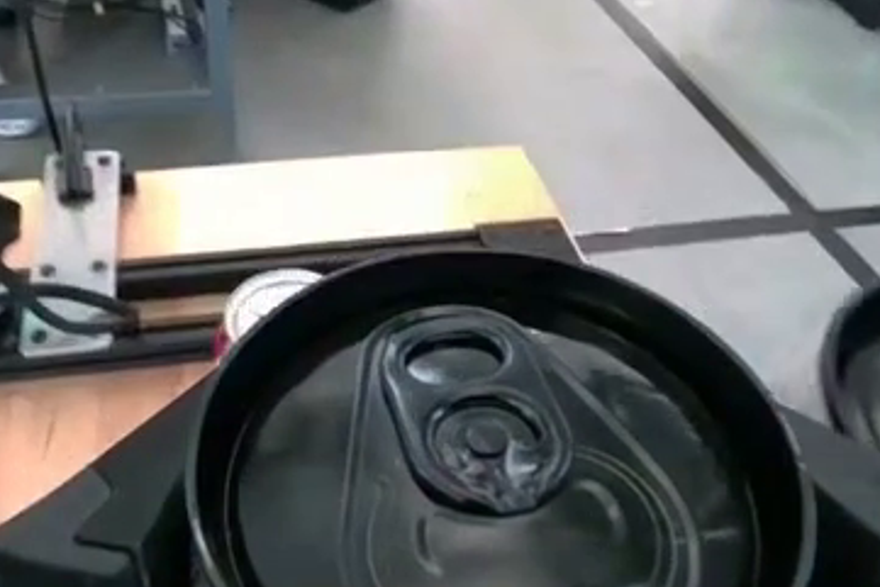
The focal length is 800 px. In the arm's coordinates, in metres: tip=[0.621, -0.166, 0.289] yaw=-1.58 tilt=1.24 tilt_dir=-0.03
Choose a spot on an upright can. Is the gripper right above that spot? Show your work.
Upright can: at (486, 446)
Going straight down, the gripper lands at: (448, 411)
Gap right in the picture ≈ 0.000 m
Gap up in the picture ≈ -0.020 m
Picture right, in the arm's axes = (cos(yaw), sin(yaw)) = (cos(-1.58), sin(-1.58)) = (-0.009, -1.000)
Picture up, in the arm's axes = (-sin(yaw), cos(yaw)) = (1.000, -0.009)
Move = gap right × picture right + gap up × picture up = 0.000 × (-0.009, -1.000) + (-0.020) × (1.000, -0.009) = (-0.020, 0.000) m
Target = tip + move = (0.621, -0.166) + (-0.020, 0.000) = (0.601, -0.166) m
Length of the move = √((-0.020)² + 0.000²) = 0.02000 m
Lined up (within 0.02 m)? 0.02000 ≥ 0.02, so no
